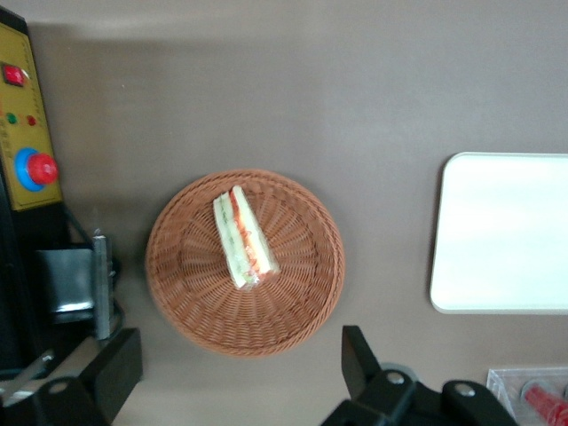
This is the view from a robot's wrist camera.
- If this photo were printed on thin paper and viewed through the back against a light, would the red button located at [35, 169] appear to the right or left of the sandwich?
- right
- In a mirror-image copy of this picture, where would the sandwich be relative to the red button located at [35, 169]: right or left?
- left
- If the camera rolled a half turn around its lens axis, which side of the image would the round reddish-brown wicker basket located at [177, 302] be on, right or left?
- right
